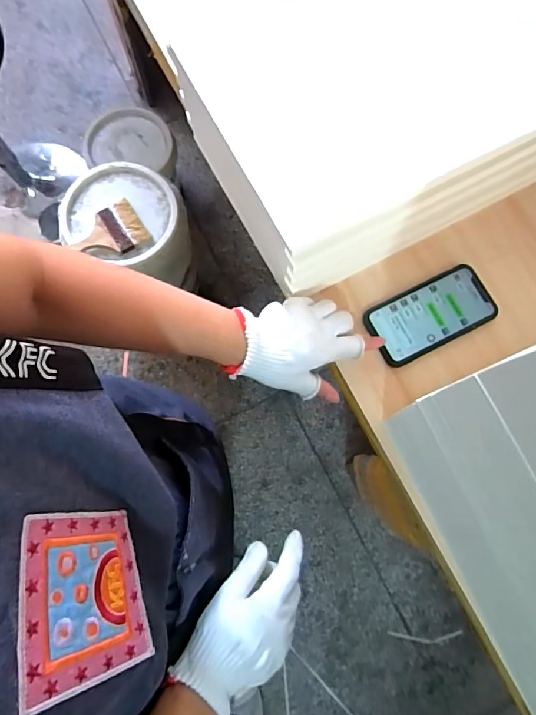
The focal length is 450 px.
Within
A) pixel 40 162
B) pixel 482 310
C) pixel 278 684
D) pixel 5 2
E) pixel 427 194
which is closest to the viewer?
pixel 427 194

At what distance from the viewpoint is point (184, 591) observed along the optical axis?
1.264ft

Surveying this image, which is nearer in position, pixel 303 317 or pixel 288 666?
pixel 303 317

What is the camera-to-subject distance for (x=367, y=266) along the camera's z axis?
21.90 inches

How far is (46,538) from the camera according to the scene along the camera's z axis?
0.733 feet

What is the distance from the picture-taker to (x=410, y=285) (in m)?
0.551

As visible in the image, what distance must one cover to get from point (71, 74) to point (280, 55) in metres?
1.138

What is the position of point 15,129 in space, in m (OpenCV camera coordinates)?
(-0.846, -0.763, 1.521)

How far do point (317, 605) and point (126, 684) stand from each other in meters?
1.112

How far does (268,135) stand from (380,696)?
1.360m

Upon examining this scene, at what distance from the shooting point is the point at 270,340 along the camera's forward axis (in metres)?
0.444

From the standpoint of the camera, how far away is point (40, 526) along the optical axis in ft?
0.728

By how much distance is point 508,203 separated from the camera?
1.877 feet

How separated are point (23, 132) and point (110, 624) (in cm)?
171.8

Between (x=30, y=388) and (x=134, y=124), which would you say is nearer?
(x=30, y=388)

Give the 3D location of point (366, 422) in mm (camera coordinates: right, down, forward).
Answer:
(114, 76, 531)

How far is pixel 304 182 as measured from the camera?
33.97 inches

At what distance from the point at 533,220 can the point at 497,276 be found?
4.01 inches

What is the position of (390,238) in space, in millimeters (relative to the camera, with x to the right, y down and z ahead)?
(140, -136, 518)

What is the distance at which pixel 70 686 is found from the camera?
209 mm

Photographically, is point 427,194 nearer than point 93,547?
No

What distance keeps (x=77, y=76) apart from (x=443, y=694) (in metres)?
2.170

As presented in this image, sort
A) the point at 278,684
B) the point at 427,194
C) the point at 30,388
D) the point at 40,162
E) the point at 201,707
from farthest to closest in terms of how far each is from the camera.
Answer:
the point at 40,162 → the point at 278,684 → the point at 427,194 → the point at 201,707 → the point at 30,388
